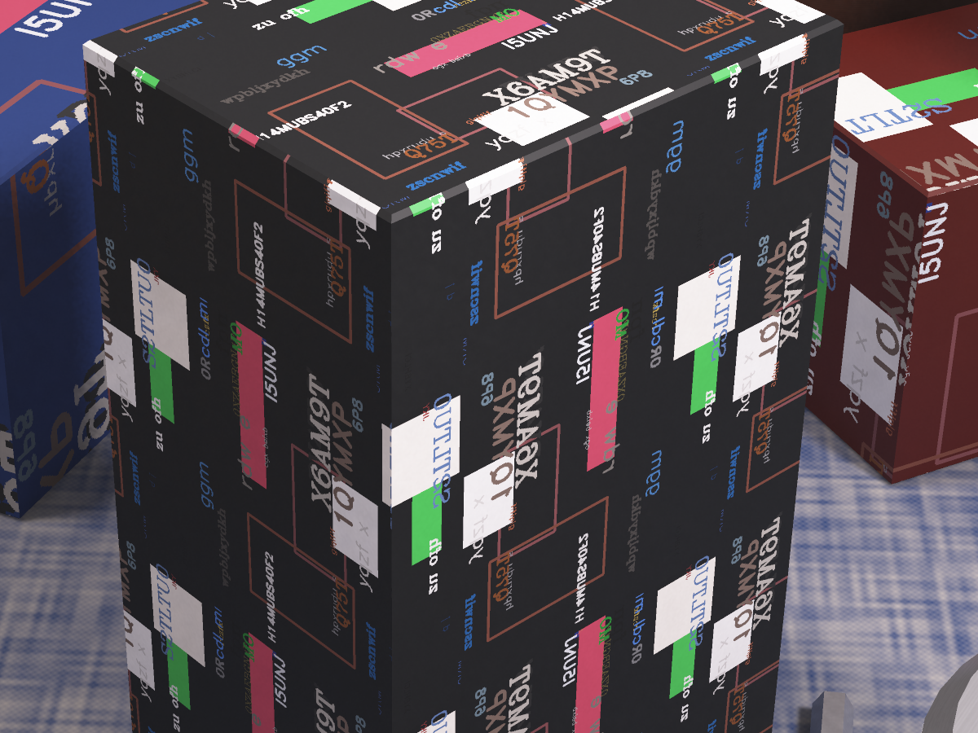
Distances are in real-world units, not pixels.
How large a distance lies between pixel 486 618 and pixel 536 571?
0.01 m

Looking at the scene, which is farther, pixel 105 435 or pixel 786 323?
pixel 105 435

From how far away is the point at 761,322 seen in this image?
423mm

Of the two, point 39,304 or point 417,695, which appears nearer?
point 417,695

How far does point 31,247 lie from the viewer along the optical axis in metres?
0.54

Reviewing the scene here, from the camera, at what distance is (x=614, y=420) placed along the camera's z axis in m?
0.41

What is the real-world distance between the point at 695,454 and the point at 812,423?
175mm

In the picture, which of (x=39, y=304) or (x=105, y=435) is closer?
(x=39, y=304)

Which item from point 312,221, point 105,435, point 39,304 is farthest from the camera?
point 105,435

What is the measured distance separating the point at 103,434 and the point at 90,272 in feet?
0.14

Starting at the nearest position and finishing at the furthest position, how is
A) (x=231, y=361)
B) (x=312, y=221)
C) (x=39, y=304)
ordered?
(x=312, y=221)
(x=231, y=361)
(x=39, y=304)

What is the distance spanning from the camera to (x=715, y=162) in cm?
39.6

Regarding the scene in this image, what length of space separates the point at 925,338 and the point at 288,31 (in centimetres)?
20.6

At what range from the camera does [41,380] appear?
0.55 meters

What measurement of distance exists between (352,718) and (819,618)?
15.7 centimetres

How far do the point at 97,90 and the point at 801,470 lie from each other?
0.764 ft

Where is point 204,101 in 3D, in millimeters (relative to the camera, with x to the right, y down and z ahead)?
(-40, -38, 378)

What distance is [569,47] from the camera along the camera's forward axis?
0.39 meters

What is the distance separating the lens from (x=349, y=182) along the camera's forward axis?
359 mm

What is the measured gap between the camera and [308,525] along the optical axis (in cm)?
39.6

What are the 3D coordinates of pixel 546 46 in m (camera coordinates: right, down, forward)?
(0.008, -0.047, 0.394)

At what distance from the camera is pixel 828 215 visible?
0.57 metres

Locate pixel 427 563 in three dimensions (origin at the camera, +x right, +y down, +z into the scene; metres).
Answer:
(-0.009, 0.029, 0.389)
